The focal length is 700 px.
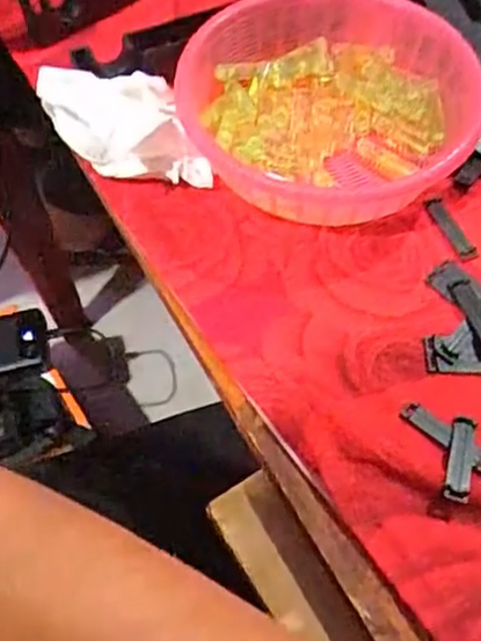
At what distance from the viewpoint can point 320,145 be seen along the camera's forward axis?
42.1cm

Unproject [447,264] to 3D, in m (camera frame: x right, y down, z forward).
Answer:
(0.114, -0.031, 0.380)

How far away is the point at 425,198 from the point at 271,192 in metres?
0.103

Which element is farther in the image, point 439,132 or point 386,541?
point 439,132

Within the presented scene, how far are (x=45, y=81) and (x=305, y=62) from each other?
0.553 feet

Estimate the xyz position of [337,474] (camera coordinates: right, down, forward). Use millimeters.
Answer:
(45, 71, 322)

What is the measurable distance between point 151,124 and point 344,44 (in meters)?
0.156

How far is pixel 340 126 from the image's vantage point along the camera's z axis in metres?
0.426

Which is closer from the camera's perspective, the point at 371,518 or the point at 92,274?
the point at 371,518

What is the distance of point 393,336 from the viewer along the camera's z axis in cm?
36.0

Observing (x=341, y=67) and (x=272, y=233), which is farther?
(x=341, y=67)

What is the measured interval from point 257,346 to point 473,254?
0.134 metres

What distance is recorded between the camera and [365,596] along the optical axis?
29.8cm

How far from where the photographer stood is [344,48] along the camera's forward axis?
1.453 feet

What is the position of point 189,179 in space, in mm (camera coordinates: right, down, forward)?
(-30, -83, 406)

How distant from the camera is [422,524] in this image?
312 mm

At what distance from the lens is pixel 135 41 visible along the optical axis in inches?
17.47

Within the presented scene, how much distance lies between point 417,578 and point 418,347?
11.3 cm

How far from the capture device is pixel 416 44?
42.6 cm

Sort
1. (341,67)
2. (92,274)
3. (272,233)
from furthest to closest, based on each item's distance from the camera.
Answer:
(92,274) > (341,67) > (272,233)

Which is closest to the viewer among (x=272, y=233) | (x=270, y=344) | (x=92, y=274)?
(x=270, y=344)

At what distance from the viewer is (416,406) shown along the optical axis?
33.8 cm

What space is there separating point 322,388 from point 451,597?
0.353 feet
